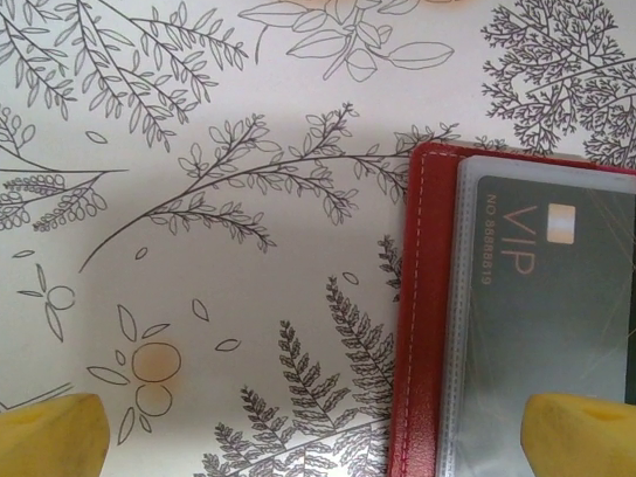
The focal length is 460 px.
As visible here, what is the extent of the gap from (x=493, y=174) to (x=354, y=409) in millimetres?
77

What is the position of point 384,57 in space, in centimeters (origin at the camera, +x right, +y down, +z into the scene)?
(2.0, -5.4, 13.6)

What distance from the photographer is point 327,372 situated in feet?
0.422

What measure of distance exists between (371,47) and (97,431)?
0.122m

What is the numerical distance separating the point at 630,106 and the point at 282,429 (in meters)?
0.148

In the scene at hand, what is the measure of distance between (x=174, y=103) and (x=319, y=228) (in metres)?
0.054

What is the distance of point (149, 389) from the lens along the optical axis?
12.2 centimetres

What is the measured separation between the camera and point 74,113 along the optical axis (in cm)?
12.4

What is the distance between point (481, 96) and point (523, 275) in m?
0.056

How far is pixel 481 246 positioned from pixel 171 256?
8.5cm

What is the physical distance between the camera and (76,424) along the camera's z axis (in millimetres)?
84

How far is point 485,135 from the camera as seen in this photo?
138 mm

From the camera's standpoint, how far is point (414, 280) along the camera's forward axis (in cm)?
12.7

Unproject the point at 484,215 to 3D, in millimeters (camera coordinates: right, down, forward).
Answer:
(46, -6, 125)

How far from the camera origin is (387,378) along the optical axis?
13.0 cm

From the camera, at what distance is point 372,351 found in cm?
13.0

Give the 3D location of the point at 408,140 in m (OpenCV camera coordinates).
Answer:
(0.027, -0.029, 0.135)

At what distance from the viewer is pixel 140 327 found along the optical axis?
12.3 centimetres
